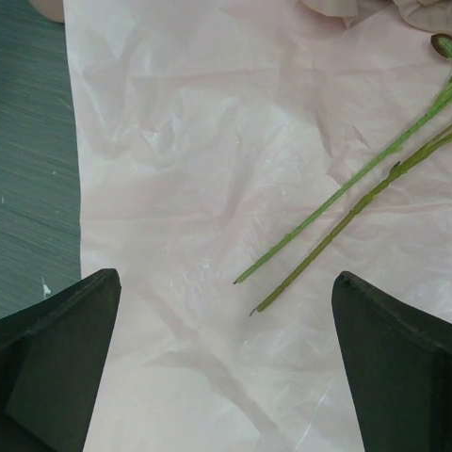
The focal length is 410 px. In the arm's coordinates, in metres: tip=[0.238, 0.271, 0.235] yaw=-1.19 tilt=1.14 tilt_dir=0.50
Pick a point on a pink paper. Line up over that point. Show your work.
Pink paper: pixel (242, 99)
Going straight down, the gripper lands at: (289, 313)
Gap right in the image ≈ -0.032 m
Gap up in the image ≈ 0.192 m
Image right, in the arm's axes = (cos(yaw), sin(yaw)) = (cos(-1.19), sin(-1.19)) = (0.372, -0.928)
Image up, in the arm's axes = (-sin(yaw), cos(yaw)) = (0.928, 0.372)
Move = gap right × image right + gap up × image up = -0.032 × (0.372, -0.928) + 0.192 × (0.928, 0.372) = (0.166, 0.101) m
Goal = tip + move = (0.238, 0.271) + (0.166, 0.101) = (0.404, 0.372) m
Length of the move = √(0.166² + 0.101²) = 0.194 m
Lined up before moving (within 0.02 m)? 0.194 ≥ 0.02, so no
